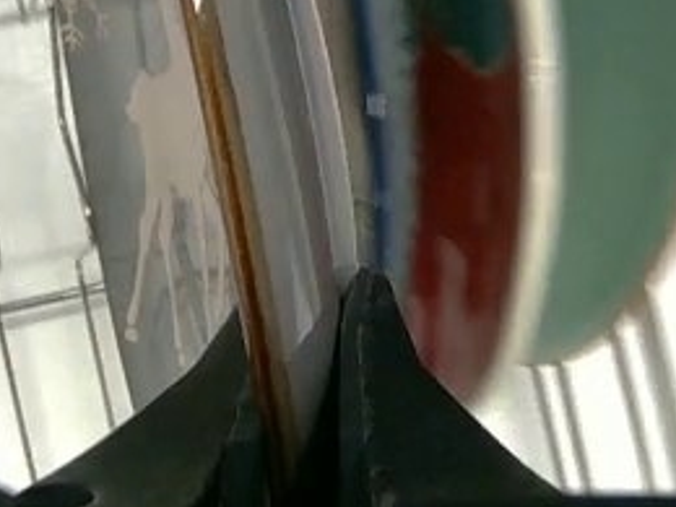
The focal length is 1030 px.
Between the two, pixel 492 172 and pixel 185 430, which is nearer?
pixel 185 430

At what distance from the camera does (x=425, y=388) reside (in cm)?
10.1

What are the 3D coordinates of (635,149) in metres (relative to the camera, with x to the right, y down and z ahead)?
(0.064, -0.022, 0.218)

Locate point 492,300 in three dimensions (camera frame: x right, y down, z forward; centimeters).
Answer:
(2.9, 0.9, 19.6)

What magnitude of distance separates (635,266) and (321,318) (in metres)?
0.12

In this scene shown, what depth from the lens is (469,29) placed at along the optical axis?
181 millimetres

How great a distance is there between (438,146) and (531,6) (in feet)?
0.11

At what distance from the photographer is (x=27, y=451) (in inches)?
14.61

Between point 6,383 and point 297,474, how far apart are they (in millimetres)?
304

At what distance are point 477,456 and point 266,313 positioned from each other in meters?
0.04

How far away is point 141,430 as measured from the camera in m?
0.09

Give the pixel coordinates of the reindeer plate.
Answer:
[107,1]

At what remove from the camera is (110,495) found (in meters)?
0.08

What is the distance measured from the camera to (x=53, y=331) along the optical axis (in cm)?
37.6

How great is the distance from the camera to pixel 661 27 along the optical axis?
21.0 centimetres

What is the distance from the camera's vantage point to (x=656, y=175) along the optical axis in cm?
21.7
